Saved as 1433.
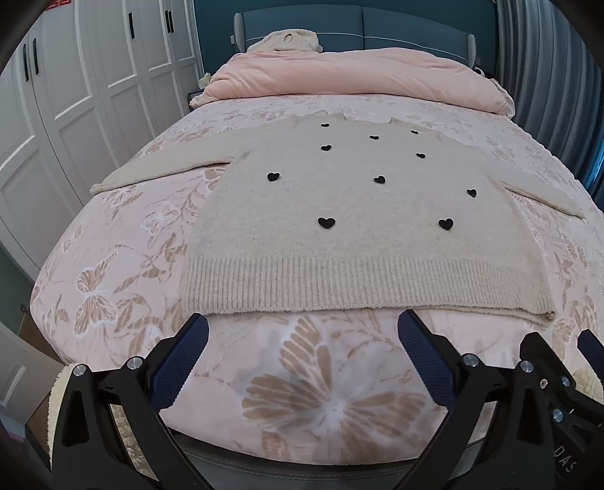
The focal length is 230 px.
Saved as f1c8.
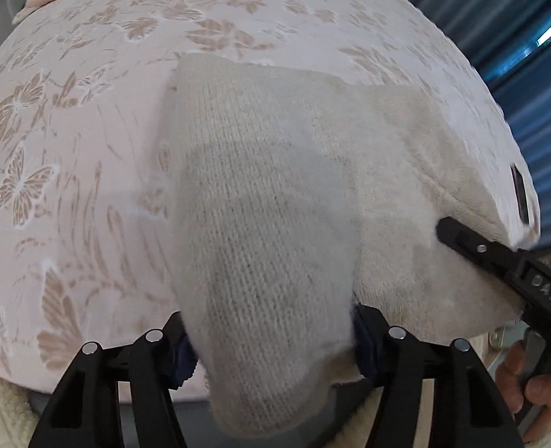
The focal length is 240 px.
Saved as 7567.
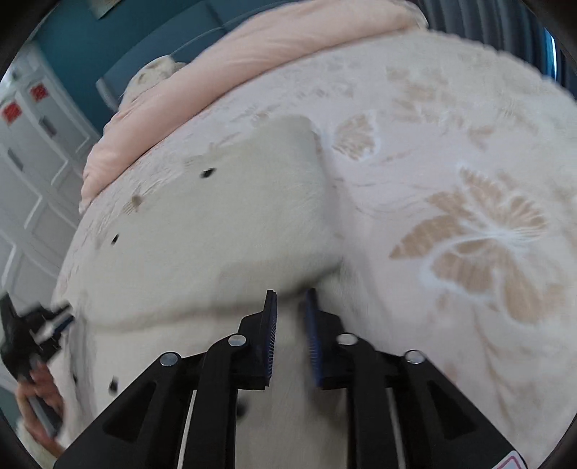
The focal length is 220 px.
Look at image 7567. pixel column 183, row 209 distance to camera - 9.2 inches
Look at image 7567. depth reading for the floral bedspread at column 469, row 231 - 4.6 inches
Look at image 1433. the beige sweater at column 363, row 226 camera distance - 10.3 inches
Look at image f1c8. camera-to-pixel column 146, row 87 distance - 8.1 inches
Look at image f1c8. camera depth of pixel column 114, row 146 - 7.1 inches
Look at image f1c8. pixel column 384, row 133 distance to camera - 9.9 inches
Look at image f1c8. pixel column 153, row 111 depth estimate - 7.8 inches
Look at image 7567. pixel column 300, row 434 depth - 3.3 inches
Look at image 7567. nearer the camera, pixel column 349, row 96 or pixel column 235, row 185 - Pixel column 235, row 185
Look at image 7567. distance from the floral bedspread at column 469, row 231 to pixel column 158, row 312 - 9.9 inches
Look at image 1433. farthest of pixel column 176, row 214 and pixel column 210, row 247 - Pixel column 176, row 214
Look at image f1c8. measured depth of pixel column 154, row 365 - 2.4 inches
